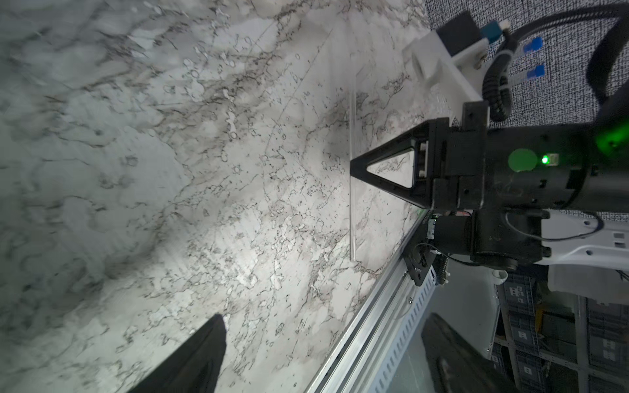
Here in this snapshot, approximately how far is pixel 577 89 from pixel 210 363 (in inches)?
27.21

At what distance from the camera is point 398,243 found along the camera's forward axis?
34.5 centimetres

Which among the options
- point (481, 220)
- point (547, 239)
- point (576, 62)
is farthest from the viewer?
point (576, 62)

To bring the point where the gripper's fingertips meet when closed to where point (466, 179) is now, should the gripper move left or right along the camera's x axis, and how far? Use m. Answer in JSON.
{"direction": "right", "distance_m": 0.092}

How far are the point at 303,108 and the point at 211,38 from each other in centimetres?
9.3

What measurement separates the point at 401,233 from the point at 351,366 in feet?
0.611

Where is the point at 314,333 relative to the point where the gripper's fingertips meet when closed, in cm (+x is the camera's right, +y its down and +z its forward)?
(-0.9, 7.8, 13.5)

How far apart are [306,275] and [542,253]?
0.297 meters

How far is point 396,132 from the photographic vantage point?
356 mm

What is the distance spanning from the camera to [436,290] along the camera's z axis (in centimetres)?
42.4

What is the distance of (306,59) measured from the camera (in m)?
0.237

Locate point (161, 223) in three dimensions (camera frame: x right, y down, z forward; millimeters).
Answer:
(-109, 14, 147)

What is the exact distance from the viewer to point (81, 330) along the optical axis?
0.122 meters

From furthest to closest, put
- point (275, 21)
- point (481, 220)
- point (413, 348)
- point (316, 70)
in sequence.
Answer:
point (413, 348) > point (481, 220) > point (316, 70) > point (275, 21)

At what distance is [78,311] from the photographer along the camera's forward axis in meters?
0.121

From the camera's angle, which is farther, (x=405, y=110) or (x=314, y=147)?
(x=405, y=110)

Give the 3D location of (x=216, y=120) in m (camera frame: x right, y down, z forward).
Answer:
(-0.085, -0.060, 0.173)

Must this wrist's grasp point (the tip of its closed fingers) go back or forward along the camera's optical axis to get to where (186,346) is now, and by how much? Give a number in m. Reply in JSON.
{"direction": "back", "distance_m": 0.021}

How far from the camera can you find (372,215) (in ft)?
0.993

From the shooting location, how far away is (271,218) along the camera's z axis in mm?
202

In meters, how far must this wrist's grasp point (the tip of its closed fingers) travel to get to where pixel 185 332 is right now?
0.118

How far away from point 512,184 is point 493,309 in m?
0.777

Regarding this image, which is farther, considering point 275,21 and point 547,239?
point 547,239

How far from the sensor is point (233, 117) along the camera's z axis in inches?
7.18

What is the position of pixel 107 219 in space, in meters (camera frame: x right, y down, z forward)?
(-0.129, 0.010, 0.130)

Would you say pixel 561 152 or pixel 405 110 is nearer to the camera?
pixel 561 152

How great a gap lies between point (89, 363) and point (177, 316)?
4.3cm
